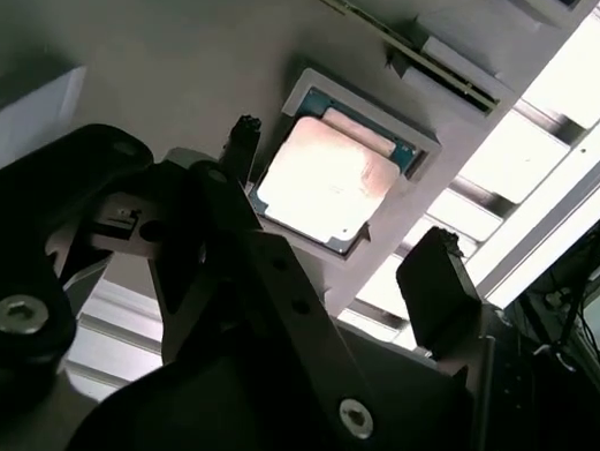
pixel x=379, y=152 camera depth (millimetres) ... 164
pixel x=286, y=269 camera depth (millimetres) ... 87
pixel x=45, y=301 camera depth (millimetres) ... 64
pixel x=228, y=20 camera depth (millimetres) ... 154
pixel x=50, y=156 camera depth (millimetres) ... 89
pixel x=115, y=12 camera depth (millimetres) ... 154
